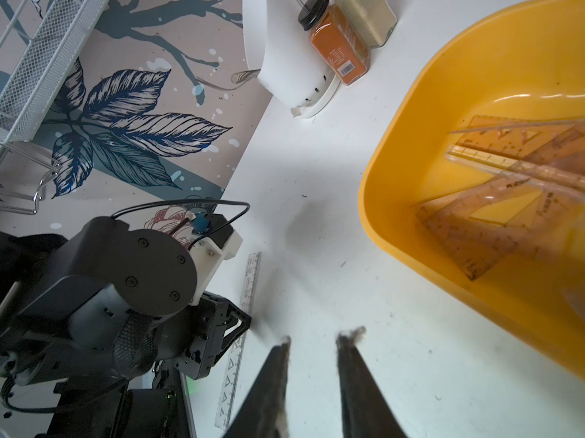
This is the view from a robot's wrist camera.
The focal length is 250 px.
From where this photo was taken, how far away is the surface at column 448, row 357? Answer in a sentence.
The camera sees the surface at column 448, row 357 at a depth of 0.159m.

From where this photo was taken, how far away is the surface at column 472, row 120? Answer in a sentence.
The camera sees the surface at column 472, row 120 at a depth of 0.194m.

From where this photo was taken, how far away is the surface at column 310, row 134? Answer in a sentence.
The camera sees the surface at column 310, row 134 at a depth of 0.395m.

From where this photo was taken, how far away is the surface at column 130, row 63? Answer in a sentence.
The camera sees the surface at column 130, row 63 at a depth of 0.507m.

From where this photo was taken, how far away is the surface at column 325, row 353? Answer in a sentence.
The camera sees the surface at column 325, row 353 at a depth of 0.231m.

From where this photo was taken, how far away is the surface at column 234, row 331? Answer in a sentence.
The camera sees the surface at column 234, row 331 at a depth of 0.285m.

